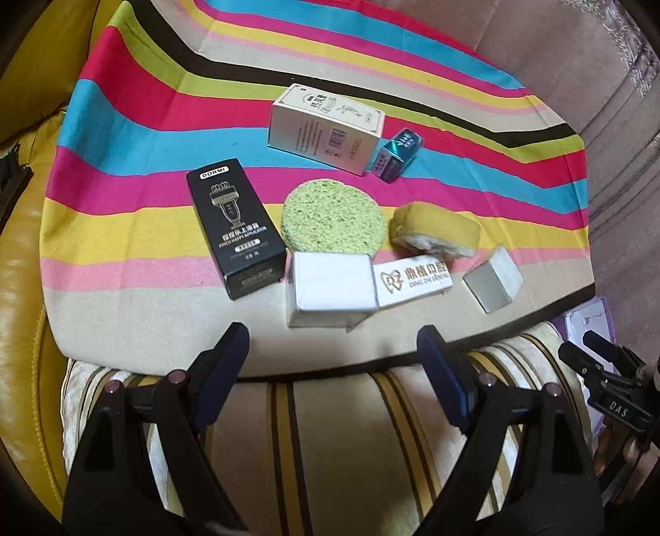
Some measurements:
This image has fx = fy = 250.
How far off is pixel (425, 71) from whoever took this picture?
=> 16.4 inches.
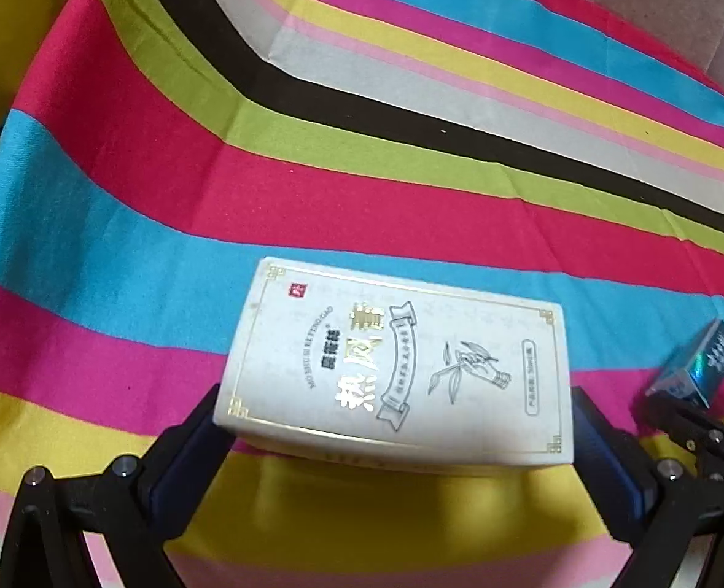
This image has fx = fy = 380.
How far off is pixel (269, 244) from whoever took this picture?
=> 7.5 inches.
